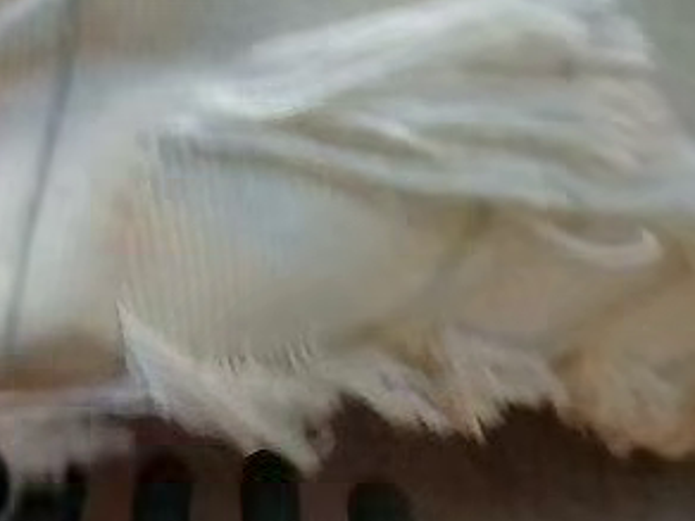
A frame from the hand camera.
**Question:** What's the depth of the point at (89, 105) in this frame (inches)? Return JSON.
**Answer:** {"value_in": 4.1}

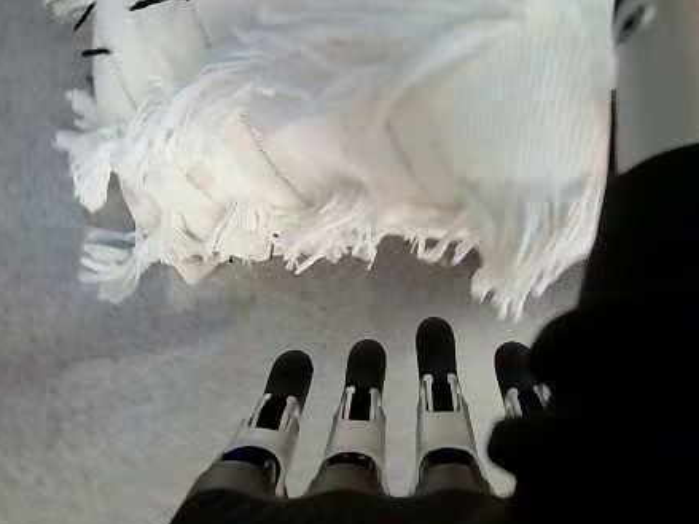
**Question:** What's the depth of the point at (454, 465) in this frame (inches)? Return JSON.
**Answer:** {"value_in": 4.1}

